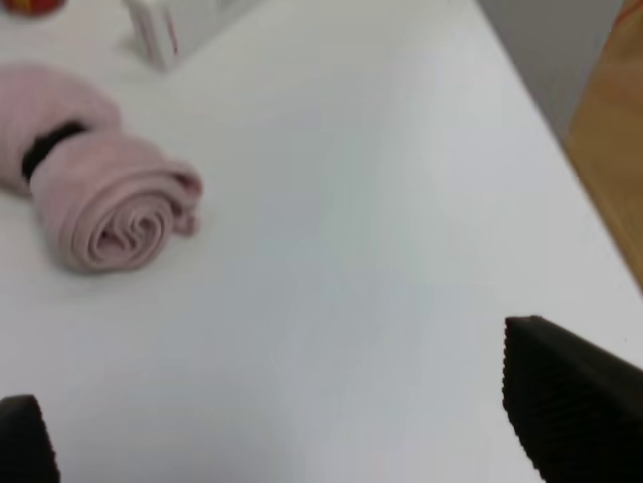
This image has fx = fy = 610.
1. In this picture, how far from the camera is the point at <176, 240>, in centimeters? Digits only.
35.9
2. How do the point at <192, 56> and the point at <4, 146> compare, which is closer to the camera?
point at <4, 146>
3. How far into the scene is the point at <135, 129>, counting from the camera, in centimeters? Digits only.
42.2
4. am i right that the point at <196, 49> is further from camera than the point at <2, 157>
Yes.
